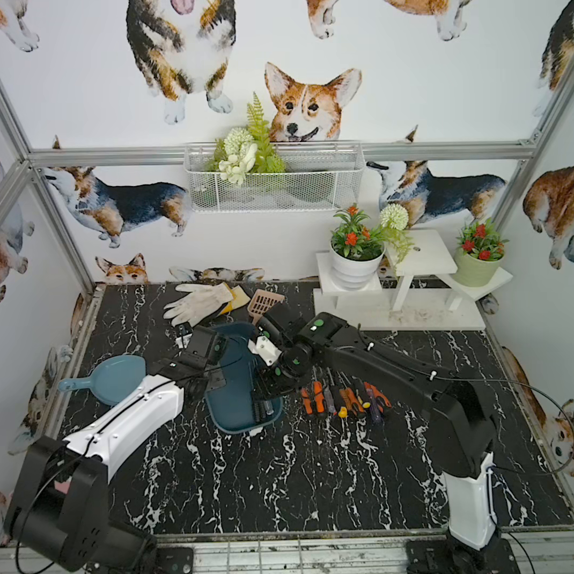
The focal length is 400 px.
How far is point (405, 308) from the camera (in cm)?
115.5
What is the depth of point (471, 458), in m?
0.52
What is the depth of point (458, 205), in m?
1.09
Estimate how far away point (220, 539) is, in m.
0.80
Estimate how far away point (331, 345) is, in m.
0.61
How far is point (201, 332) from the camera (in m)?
0.69
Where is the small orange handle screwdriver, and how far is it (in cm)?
(352, 396), 96.7 cm
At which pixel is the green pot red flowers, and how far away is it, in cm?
(478, 256), 93.8 cm
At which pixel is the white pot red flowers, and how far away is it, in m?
(357, 249), 0.889 m
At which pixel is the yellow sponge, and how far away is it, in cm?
(240, 296), 119.1 cm
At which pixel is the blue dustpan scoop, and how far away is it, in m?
(107, 380), 1.029 m
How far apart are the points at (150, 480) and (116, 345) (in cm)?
39.5
